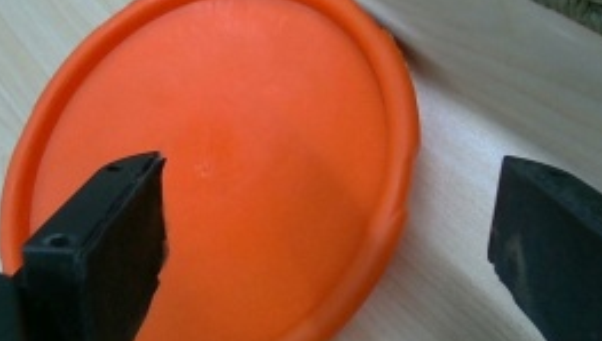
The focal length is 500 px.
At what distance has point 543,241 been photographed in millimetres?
85

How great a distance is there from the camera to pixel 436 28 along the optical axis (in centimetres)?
16.8

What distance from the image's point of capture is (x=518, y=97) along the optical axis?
5.94 inches

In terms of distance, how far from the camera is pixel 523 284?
0.092 m

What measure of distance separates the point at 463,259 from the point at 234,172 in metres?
0.076

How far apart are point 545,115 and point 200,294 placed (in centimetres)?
11.6

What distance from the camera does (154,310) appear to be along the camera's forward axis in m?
0.157

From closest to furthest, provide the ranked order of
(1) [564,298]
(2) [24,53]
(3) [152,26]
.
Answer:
(1) [564,298] → (3) [152,26] → (2) [24,53]

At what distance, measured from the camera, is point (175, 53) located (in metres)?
0.186

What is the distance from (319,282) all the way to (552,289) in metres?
0.067

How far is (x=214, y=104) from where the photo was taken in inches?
7.00

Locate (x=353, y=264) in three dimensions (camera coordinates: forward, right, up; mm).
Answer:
(129, 13, -24)

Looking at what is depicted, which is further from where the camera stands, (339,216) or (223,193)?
(223,193)

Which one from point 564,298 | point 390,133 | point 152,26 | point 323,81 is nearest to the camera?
point 564,298

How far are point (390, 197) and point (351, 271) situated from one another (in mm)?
21

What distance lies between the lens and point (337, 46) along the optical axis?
0.161 meters

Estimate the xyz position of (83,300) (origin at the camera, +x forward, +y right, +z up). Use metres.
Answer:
(0.066, -0.029, -0.017)

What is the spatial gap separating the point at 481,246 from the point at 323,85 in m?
0.067

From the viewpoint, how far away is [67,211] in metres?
0.075

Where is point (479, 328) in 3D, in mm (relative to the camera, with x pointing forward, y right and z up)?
(133, 46, -41)

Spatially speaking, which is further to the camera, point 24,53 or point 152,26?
point 24,53

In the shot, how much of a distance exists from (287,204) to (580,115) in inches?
3.47

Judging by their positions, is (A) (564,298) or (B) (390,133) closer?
(A) (564,298)
